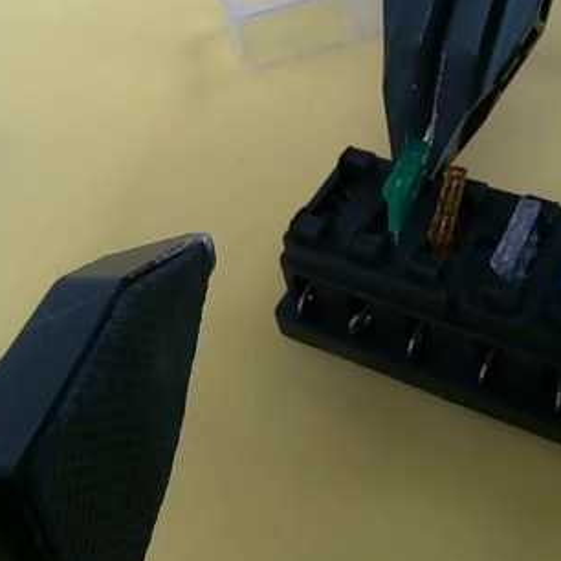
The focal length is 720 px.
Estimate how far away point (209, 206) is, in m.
0.220
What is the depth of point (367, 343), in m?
0.174
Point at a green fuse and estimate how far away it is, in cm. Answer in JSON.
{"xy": [400, 187], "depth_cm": 15.7}
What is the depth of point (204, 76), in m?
0.266
